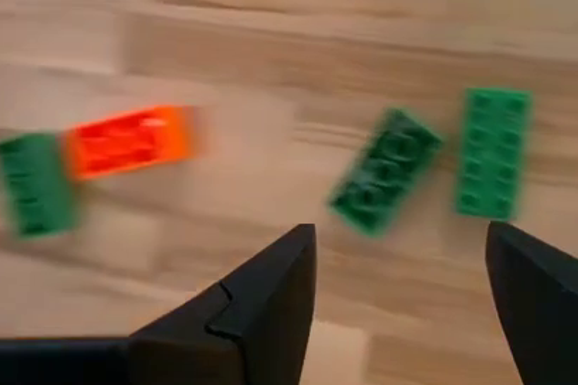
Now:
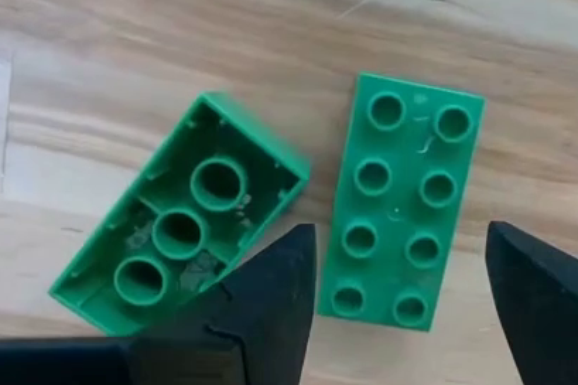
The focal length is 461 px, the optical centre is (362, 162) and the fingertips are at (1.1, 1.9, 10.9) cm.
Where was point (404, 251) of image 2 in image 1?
[496, 174]
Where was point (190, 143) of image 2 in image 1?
[383, 132]
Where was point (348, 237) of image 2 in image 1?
[467, 168]
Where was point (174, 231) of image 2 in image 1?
[381, 173]
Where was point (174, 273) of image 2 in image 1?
[382, 194]
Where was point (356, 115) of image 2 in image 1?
[467, 106]
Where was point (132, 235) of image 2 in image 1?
[359, 178]
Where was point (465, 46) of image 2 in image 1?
[523, 67]
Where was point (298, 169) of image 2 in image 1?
[441, 137]
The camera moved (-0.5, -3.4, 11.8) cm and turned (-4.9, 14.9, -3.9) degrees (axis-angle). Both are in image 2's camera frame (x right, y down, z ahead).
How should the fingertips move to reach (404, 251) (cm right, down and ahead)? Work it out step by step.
In image 1: (496, 174)
Lens distortion: small
Without the rotation = (496, 174) rotated by (4.9, -14.9, 3.9) degrees = (373, 139)
Disparity in y = 139 - 251 = -112 px
Pixels from centre = 139 - 162 = -23 px
Depth = (focal length * move down - pixels from centre * move ahead) / disparity = (461 * (-3.4) - (-23) * 11.8) / (-112) = (-1567.4 - (-271.4)) / (-112) = -1296 / (-112) = 11.6 cm
Right of the camera = (x - centre x) * depth / focal length = (404 - 362) * 11.6 / 461 = 1.1 cm
Down from the camera = (y - centre y) * depth / focal length = (251 - 162) * 11.6 / 461 = 2.2 cm
Offset = (right, down, depth) - fingertips = (1.1, 2.2, 11.6) - (1.1, 1.9, 10.9) = (0.0, 0.3, 0.7) cm
Between the fingers? maybe
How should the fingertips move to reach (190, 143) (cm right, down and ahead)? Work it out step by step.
In image 1: (383, 132)
Lens distortion: small
Without the rotation = (383, 132) rotated by (4.9, -14.9, 3.9) degrees = (265, 88)
Disparity in x = 265 - 190 = 75 px
Pixels from centre = 265 - 362 = -97 px
Depth = (focal length * move right - pixels from centre * move ahead) / disparity = (461 * (-0.5) - (-97) * 11.8) / 75 = (-230.5 - (-1144.6)) / 75 = 914.1 / 75 = 12.2 cm
Right of the camera = (x - centre x) * depth / focal length = (190 - 362) * 12.2 / 461 = -4.6 cm
Down from the camera = (y - centre y) * depth / focal length = (143 - 162) * 12.2 / 461 = -0.5 cm
Offset = (right, down, depth) - fingertips = (-4.6, -0.5, 12.2) - (1.1, 1.9, 10.9) = (-5.7, -2.4, 1.3) cm
Between the fingers? no
